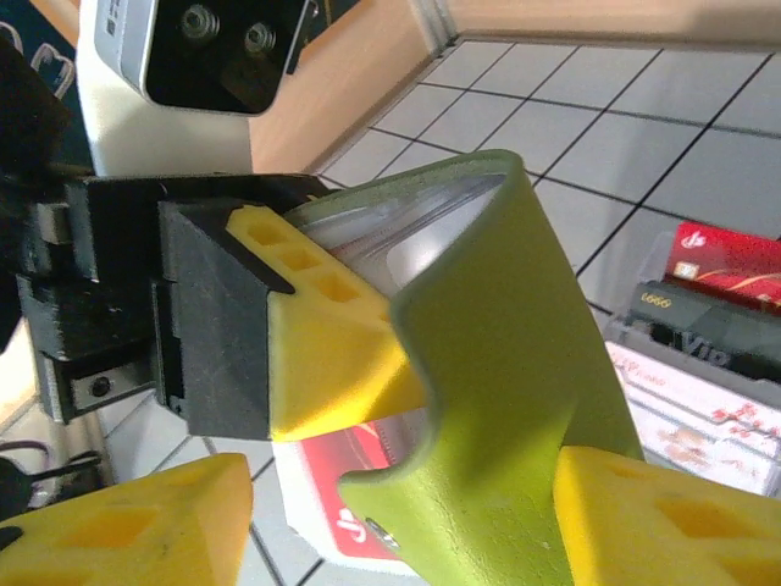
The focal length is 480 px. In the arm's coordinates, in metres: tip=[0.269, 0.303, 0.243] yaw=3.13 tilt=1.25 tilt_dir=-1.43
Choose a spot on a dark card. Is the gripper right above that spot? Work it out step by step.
Dark card: at (708, 330)
Spot straight below the gripper: (400, 476)
Offset right in the picture ≈ 0.108 m
Offset up in the picture ≈ 0.127 m
Picture right, in the arm's axes = (cos(yaw), sin(yaw)) = (cos(3.13), sin(3.13)) = (-1.000, 0.012)
Picture up, in the arm's axes = (-sin(yaw), cos(yaw)) = (-0.012, -1.000)
Move = offset right × picture right + offset up × picture up = 0.108 × (-1.000, 0.012) + 0.127 × (-0.012, -1.000) = (-0.110, -0.126) m
Goal = tip + move = (0.269, 0.303) + (-0.110, -0.126) = (0.159, 0.177) m
Distance to move = √((-0.110)² + (-0.126)²) = 0.167 m
Lined up (within 0.02 m)? 0.167 ≥ 0.02, so no
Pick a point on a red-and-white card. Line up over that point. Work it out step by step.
Red-and-white card: at (327, 474)
Spot straight below the gripper: (400, 476)
Offset right in the picture ≈ -0.034 m
Offset up in the picture ≈ 0.019 m
Picture right, in the arm's axes = (cos(yaw), sin(yaw)) = (cos(3.13), sin(3.13)) = (-1.000, 0.012)
Picture up, in the arm's axes = (-sin(yaw), cos(yaw)) = (-0.012, -1.000)
Move = offset right × picture right + offset up × picture up = -0.034 × (-1.000, 0.012) + 0.019 × (-0.012, -1.000) = (0.034, -0.019) m
Goal = tip + move = (0.269, 0.303) + (0.034, -0.019) = (0.303, 0.284) m
Distance to move = √(0.034² + (-0.019)²) = 0.039 m
Lined up already (within 0.02 m)? 0.039 ≥ 0.02, so no
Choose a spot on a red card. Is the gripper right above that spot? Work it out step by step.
Red card: at (720, 263)
Spot straight below the gripper: (400, 476)
Offset right in the picture ≈ 0.125 m
Offset up in the picture ≈ 0.154 m
Picture right, in the arm's axes = (cos(yaw), sin(yaw)) = (cos(3.13), sin(3.13)) = (-1.000, 0.012)
Picture up, in the arm's axes = (-sin(yaw), cos(yaw)) = (-0.012, -1.000)
Move = offset right × picture right + offset up × picture up = 0.125 × (-1.000, 0.012) + 0.154 × (-0.012, -1.000) = (-0.127, -0.152) m
Goal = tip + move = (0.269, 0.303) + (-0.127, -0.152) = (0.142, 0.151) m
Distance to move = √((-0.127)² + (-0.152)²) = 0.198 m
Lined up (within 0.02 m)? 0.198 ≥ 0.02, so no
